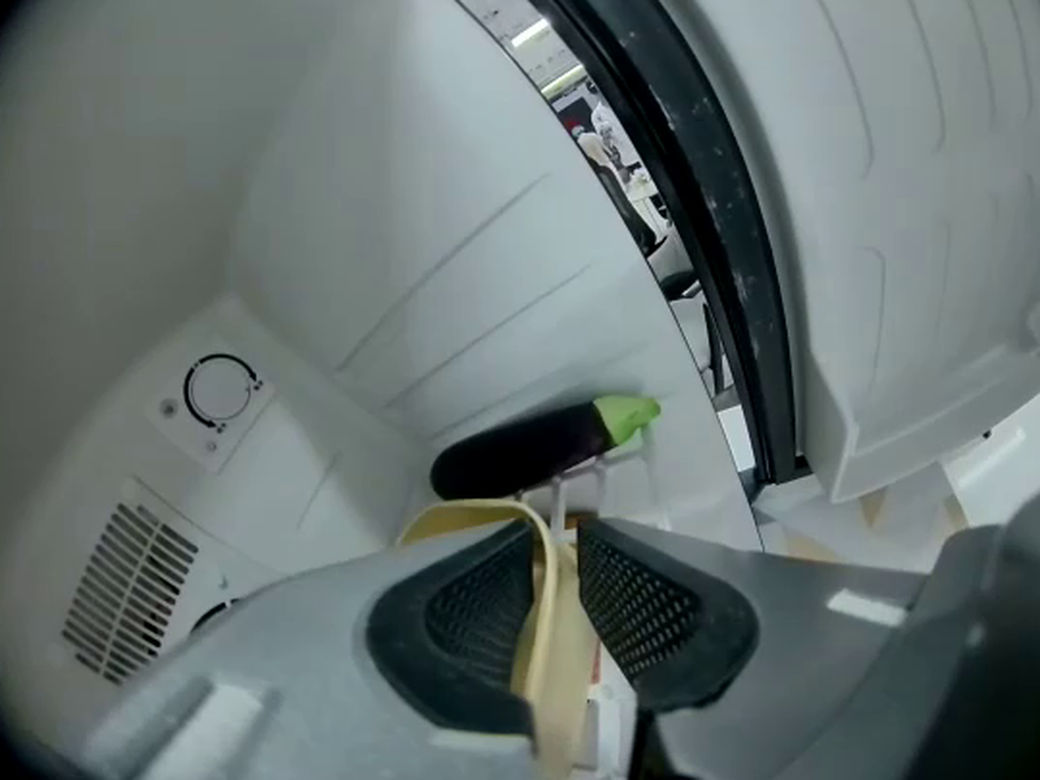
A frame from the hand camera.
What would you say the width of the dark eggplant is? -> 3.8 cm
